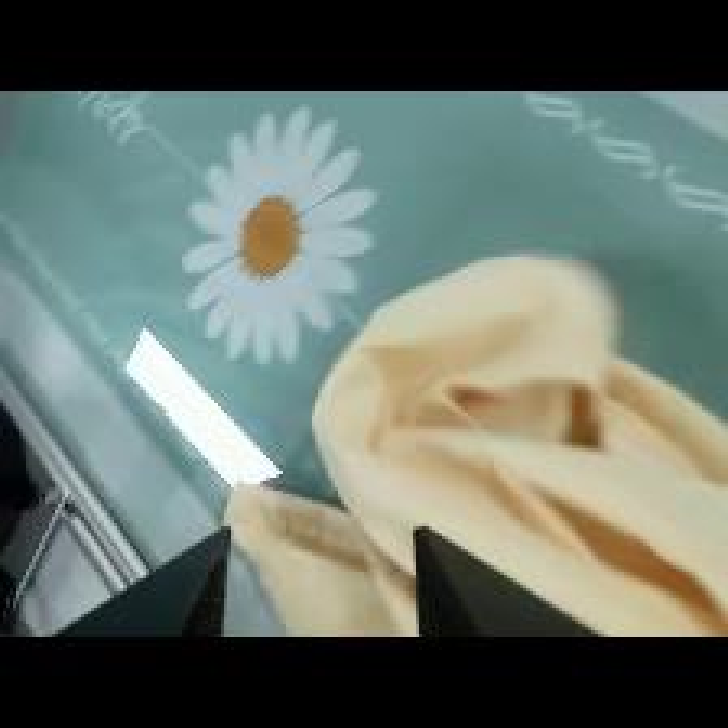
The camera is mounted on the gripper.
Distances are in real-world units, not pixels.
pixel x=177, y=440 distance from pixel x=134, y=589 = 30.2 cm
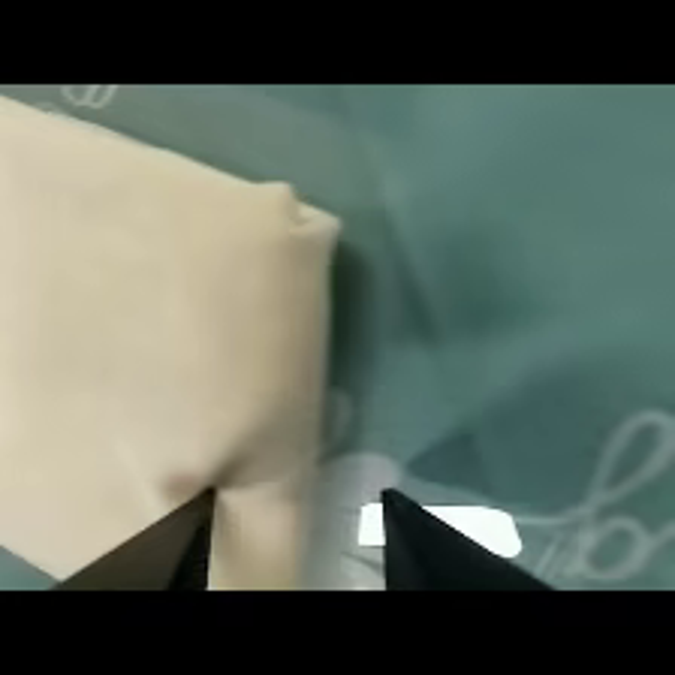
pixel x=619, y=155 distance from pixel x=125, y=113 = 12.0 cm
